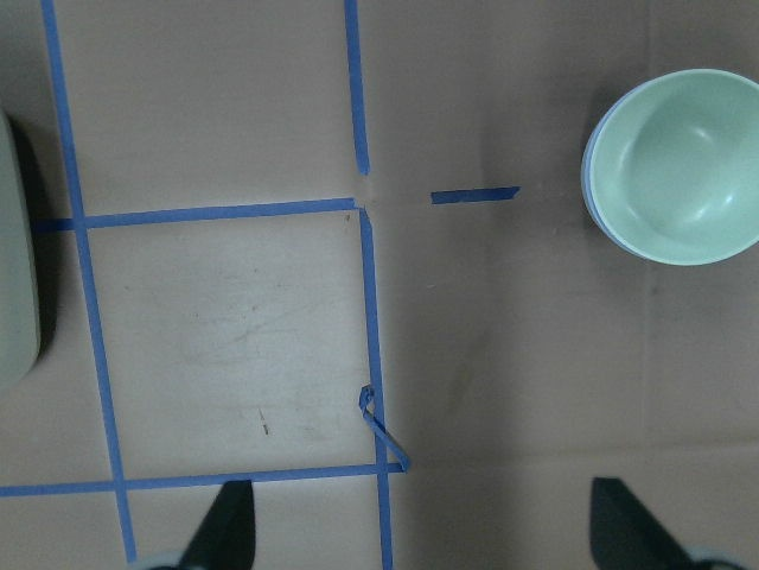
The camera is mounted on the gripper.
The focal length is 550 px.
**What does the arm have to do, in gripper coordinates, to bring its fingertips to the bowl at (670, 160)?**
Right: 8.7 inches; up: 5.1 inches; forward: 11.8 inches.

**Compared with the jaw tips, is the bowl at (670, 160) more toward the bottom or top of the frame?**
Top.

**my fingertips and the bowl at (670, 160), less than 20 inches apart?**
Yes.

